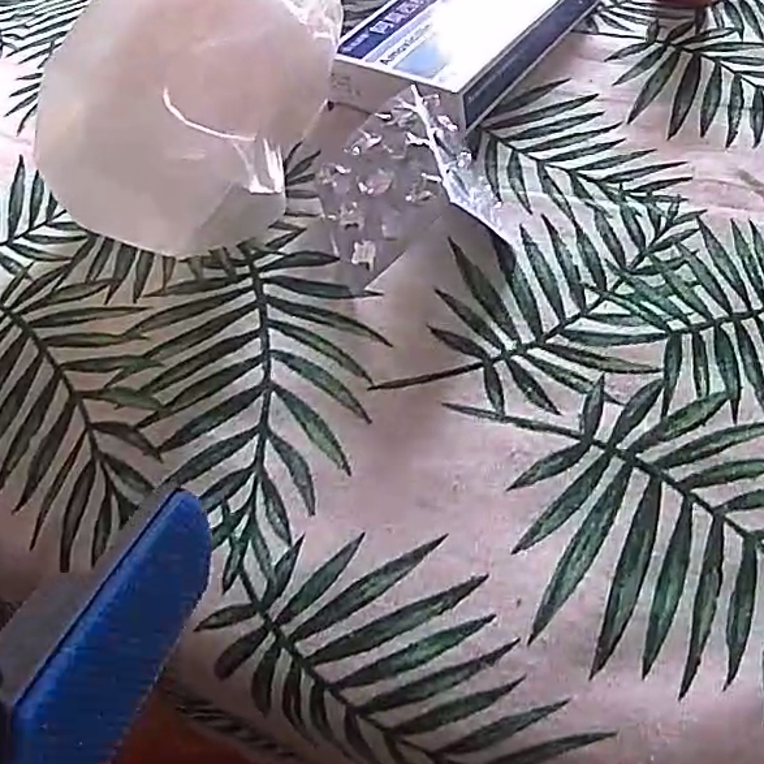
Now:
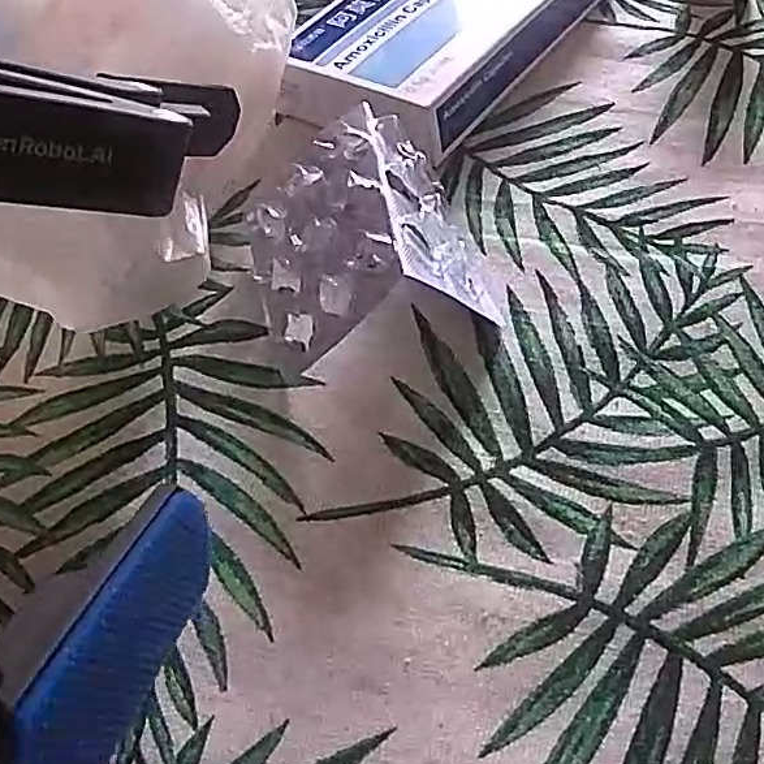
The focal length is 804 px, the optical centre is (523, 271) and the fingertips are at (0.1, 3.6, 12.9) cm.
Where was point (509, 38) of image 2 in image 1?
[515, 43]
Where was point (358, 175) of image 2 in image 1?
[412, 135]
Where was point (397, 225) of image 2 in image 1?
[444, 170]
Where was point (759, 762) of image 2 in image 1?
[724, 560]
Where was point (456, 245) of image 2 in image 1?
[481, 193]
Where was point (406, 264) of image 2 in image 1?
[453, 197]
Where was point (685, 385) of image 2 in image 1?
[656, 293]
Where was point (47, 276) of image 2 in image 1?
[152, 216]
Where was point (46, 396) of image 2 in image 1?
[154, 311]
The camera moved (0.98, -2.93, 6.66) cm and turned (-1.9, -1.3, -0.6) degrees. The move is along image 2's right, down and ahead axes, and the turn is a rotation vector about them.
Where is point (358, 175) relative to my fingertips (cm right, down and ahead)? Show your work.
In image 1: (412, 135)
Lens distortion: small
With the camera's turn undone = (412, 135) rotated by (1.9, 1.3, 0.6) degrees = (431, 107)
Parallax in x = 431 - 358 = 73 px
Pixels from centre = 431 - 523 = -92 px
Depth = (focal length · move right - pixels from centre · move ahead) / parallax = (804 · 0.98 - (-92) · 6.66) / 73 = (787.92 - (-612.72)) / 73 = 1400.64 / 73 = 19.2 cm
Right of the camera = (x - centre x) · depth / focal length = (358 - 523) · 19.2 / 804 = -3.9 cm
Down from the camera = (y - centre y) · depth / focal length = (175 - 271) · 19.2 / 804 = -2.3 cm
Offset = (right, down, depth) - fingertips = (-3.9, -2.3, 19.2) - (0.1, 3.6, 12.9) = (-4.0, -5.9, 6.3) cm
Between the fingers? no
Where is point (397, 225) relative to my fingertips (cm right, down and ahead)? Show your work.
In image 1: (444, 170)
Lens distortion: small
With the camera's turn undone = (444, 170) rotated by (1.9, 1.3, 0.6) degrees = (463, 142)
Parallax in y = 142 - 225 = -83 px
Pixels from centre = 142 - 271 = -129 px
Depth = (focal length · move down - pixels from centre · move ahead) / parallax = (804 · (-2.93) - (-129) · 6.66) / (-83) = (-2355.72 - (-859.14)) / (-83) = -1496.58 / (-83) = 18.0 cm
Right of the camera = (x - centre x) · depth / focal length = (397 - 523) · 18.0 / 804 = -2.8 cm
Down from the camera = (y - centre y) · depth / focal length = (225 - 271) · 18.0 / 804 = -1.0 cm
Offset = (right, down, depth) - fingertips = (-2.8, -1.0, 18.0) - (0.1, 3.6, 12.9) = (-2.9, -4.6, 5.1) cm
Between the fingers? no
